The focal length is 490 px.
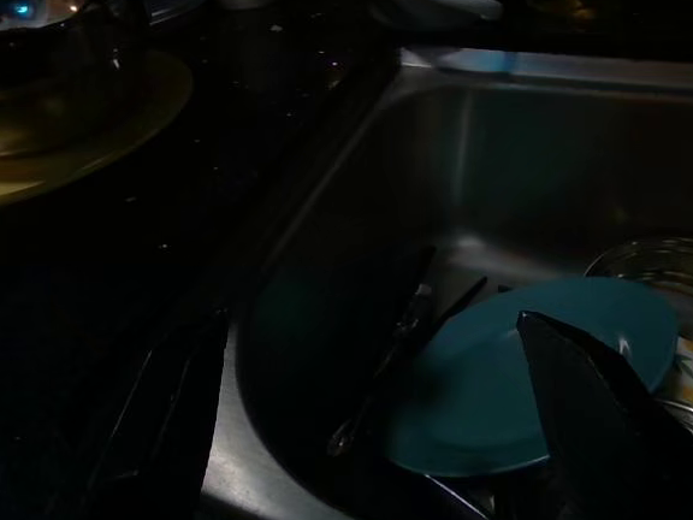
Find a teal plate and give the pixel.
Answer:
(523, 379)

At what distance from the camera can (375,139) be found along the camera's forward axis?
372 mm

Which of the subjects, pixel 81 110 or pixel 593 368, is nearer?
pixel 593 368

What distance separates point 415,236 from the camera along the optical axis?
478 mm

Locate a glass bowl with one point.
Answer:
(659,270)

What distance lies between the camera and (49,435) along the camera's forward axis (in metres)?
0.149

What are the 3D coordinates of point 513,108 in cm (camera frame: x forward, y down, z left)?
(40.9, -12.7, -13.9)

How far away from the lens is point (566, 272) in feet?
1.571

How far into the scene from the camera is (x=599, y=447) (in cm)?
7.8

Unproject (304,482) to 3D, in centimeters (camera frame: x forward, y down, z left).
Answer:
(17.3, 7.9, 1.5)

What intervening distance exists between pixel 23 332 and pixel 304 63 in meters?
0.282

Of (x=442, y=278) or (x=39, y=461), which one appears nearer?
(x=39, y=461)

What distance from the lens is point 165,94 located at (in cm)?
29.6

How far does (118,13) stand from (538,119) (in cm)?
32.2

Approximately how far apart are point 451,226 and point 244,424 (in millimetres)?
349

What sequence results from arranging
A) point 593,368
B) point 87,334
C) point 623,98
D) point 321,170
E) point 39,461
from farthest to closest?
point 623,98, point 321,170, point 87,334, point 39,461, point 593,368

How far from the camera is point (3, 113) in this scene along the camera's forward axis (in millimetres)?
220

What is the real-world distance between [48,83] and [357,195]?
7.99 inches

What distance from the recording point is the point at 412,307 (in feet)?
1.523
